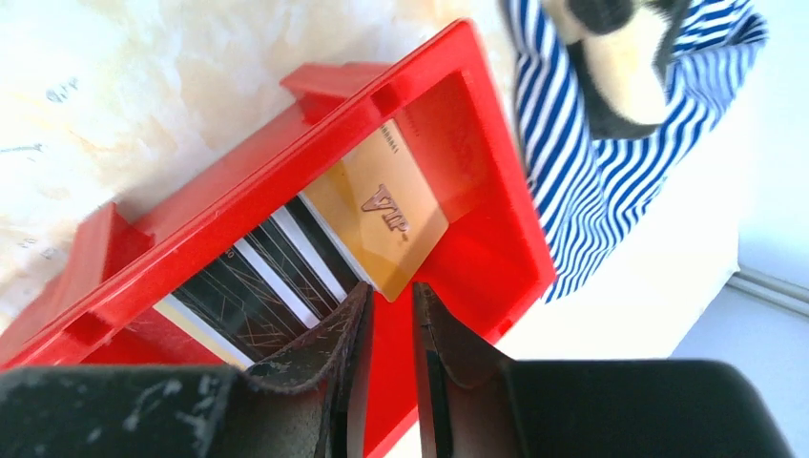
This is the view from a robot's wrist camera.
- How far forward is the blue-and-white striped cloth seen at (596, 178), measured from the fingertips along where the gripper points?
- 104 millimeters
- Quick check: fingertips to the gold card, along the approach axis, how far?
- 52 millimeters
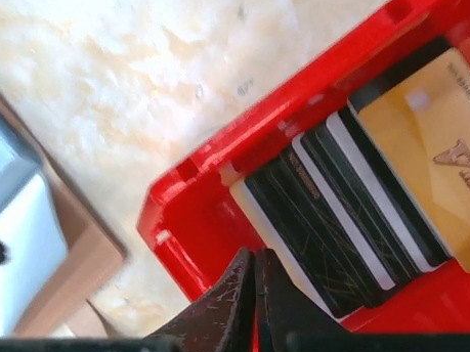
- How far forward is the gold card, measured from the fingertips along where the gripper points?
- 60 millimeters
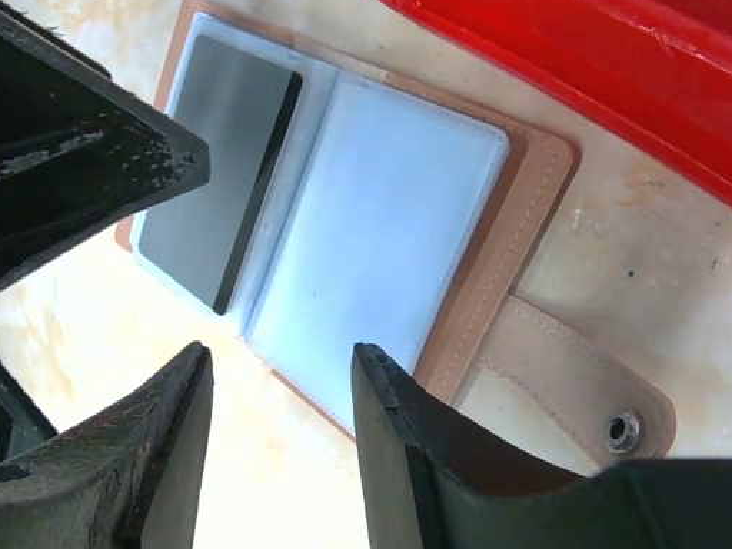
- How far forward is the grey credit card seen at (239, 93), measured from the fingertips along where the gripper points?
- 98 millimeters
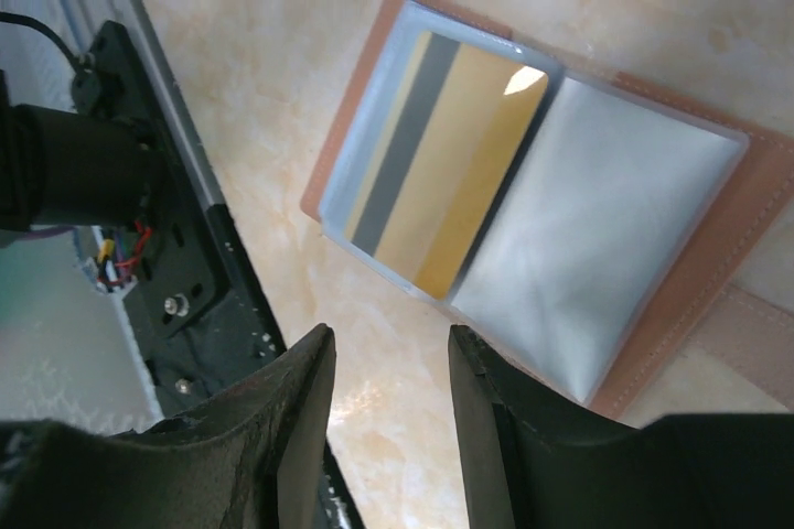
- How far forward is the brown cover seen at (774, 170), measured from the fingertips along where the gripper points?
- 25 millimeters
